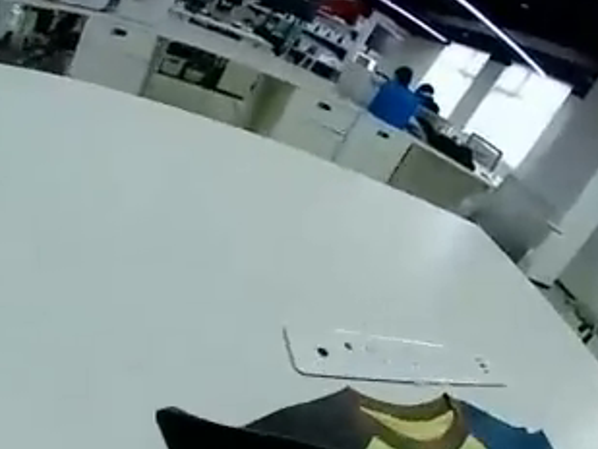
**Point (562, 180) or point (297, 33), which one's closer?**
Point (562, 180)

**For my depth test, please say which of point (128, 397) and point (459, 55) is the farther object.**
Point (459, 55)

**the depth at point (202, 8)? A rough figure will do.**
Approximately 17 feet

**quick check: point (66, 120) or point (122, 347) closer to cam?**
Point (122, 347)

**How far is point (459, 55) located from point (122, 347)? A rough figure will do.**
Approximately 24 feet

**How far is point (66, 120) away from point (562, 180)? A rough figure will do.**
Approximately 14 feet

